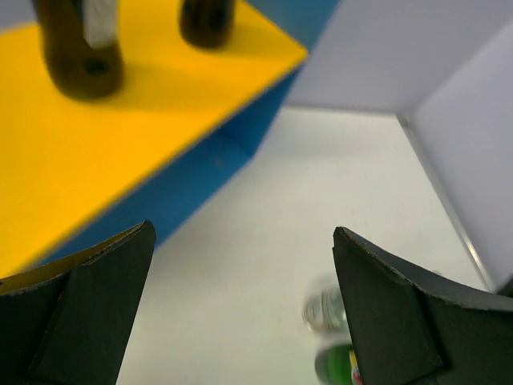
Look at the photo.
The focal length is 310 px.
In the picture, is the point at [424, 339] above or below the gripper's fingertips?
Below.
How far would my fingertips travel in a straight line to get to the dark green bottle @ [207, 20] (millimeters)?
Roughly 295 mm.
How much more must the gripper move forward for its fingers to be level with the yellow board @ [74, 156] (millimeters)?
Roughly 107 mm.
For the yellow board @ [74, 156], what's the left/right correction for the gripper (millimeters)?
Left by 147 mm.
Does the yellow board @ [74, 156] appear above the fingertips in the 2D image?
Yes.
